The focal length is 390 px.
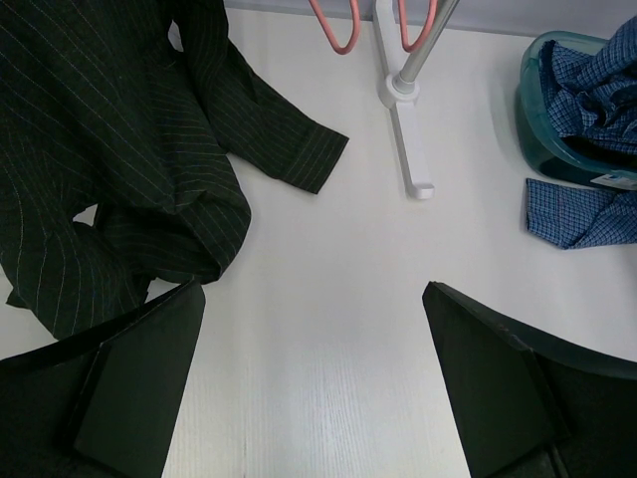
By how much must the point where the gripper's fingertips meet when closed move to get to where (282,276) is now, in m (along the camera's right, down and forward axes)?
(-0.045, 0.022, 0.331)

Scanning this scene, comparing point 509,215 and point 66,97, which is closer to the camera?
point 66,97

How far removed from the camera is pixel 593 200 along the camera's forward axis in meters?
0.600

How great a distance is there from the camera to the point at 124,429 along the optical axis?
0.090 metres

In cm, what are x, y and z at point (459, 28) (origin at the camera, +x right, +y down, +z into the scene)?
(25.5, -39.2, 70.4)

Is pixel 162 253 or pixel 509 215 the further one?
pixel 509 215

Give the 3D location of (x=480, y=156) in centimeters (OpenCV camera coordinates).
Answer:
(24.8, -13.3, 59.9)

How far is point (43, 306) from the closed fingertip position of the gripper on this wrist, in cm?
20.3

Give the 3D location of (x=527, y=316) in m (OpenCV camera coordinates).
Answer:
(0.280, 0.099, 0.521)

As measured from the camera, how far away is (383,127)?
0.584 m

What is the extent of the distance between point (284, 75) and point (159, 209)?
13.64 inches

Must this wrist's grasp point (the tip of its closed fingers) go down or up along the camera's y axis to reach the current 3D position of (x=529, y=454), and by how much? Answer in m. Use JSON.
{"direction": "down", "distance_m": 0.025}

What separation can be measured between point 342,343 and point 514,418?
390 mm

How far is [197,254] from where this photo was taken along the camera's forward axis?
0.426 m

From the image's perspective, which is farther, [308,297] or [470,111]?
[470,111]

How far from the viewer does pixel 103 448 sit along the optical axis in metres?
0.081

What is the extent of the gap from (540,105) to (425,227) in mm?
240

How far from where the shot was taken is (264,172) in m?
0.521

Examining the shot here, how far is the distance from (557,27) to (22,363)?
3.108 feet

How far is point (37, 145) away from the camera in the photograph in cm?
23.4

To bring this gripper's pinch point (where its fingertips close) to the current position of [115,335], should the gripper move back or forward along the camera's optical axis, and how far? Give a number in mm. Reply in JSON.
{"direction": "back", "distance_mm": 59}

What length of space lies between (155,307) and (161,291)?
368mm

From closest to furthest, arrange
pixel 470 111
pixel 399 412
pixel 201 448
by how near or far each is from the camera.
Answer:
pixel 201 448 < pixel 399 412 < pixel 470 111

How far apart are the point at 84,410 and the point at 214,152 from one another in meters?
0.366

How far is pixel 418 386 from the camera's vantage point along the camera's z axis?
464 mm

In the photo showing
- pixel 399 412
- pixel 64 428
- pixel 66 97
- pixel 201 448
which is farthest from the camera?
pixel 399 412

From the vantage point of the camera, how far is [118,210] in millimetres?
426
